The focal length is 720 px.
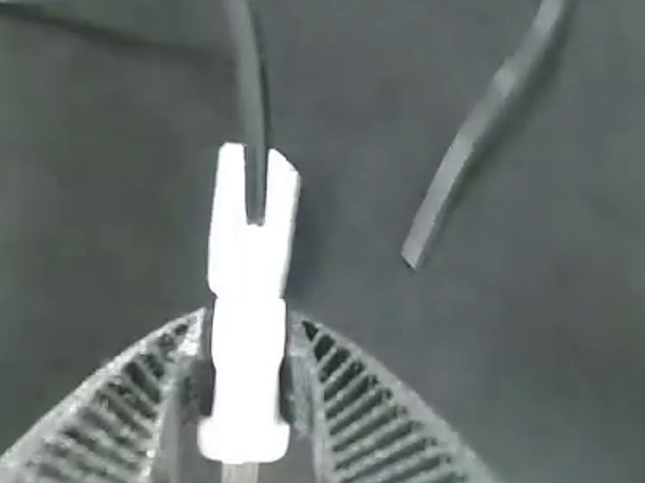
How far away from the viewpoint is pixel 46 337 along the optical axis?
0.254 meters

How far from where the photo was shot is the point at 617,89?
27.4 cm

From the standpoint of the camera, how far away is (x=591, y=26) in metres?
0.275

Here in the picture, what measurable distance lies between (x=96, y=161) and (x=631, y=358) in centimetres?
20.6

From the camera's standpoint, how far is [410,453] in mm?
95

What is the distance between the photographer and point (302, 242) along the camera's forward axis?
0.262 m

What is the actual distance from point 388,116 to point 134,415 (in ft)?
0.619

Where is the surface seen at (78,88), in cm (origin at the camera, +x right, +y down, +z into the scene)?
(-9.0, -5.7, 26.3)

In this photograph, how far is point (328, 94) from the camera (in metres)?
0.268

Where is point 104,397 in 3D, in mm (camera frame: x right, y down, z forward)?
(-31, 23, 103)

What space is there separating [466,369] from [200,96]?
139 millimetres

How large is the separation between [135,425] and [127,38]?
20.0cm

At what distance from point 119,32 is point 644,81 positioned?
0.642 ft

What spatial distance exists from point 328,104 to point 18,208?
11.9cm

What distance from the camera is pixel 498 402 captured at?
0.261m

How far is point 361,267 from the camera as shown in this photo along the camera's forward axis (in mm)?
262

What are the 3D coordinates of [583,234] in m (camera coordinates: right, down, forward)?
(0.095, -0.003, 0.268)

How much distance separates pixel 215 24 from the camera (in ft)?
0.878
